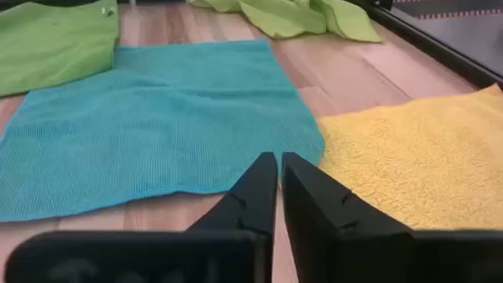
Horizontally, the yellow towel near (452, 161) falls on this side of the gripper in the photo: right
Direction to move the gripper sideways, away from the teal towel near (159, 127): right.
